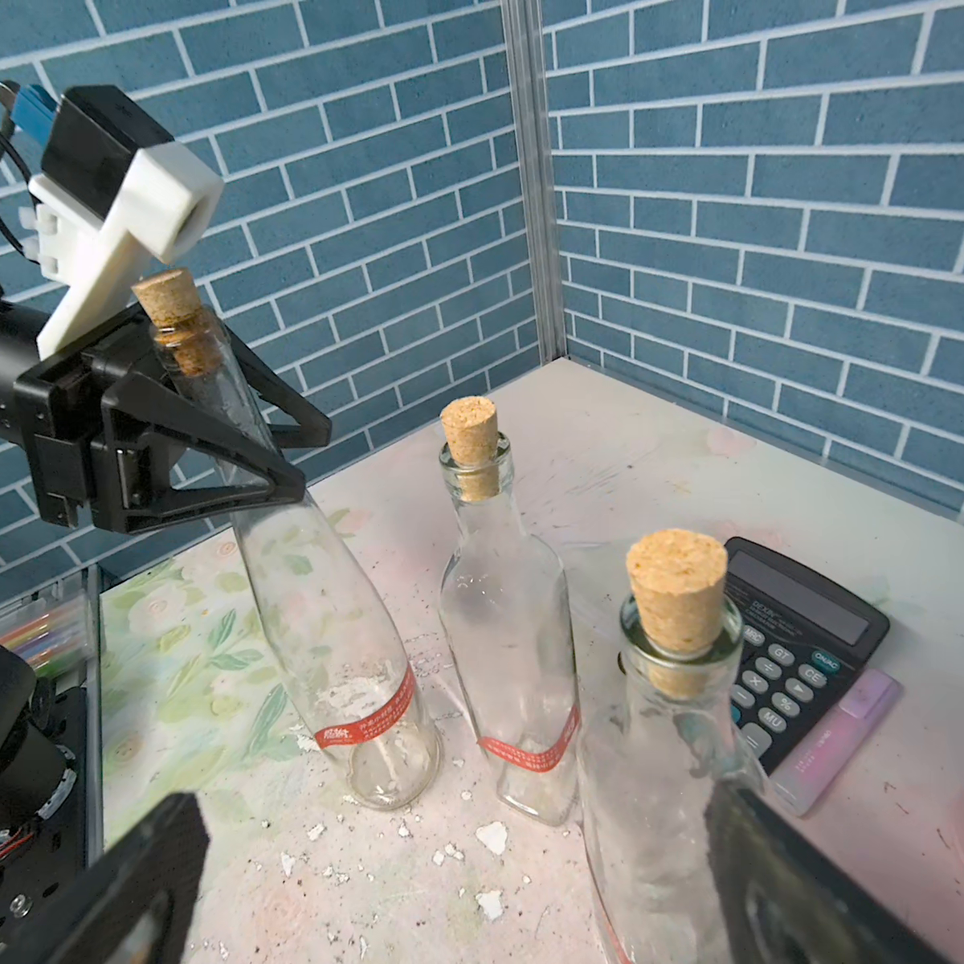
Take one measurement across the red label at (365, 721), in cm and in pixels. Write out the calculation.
Real size ~ 6.0 cm
Endpoints: (330, 746), (415, 687)
Apparent size = sqrt((415 - 330)**2 + (746 - 687)**2) = 103 px
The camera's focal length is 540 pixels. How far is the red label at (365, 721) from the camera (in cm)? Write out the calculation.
Depth = focal length * real size / apparent size = 540 * 6.0 / 103 = 31.5 cm
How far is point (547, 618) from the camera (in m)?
0.262
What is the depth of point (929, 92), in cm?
40.0
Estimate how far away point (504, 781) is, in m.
0.357
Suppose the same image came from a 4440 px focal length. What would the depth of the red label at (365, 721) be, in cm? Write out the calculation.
Depth = focal length * real size / apparent size = 4440 * 6.0 / 103 = 258.6 cm
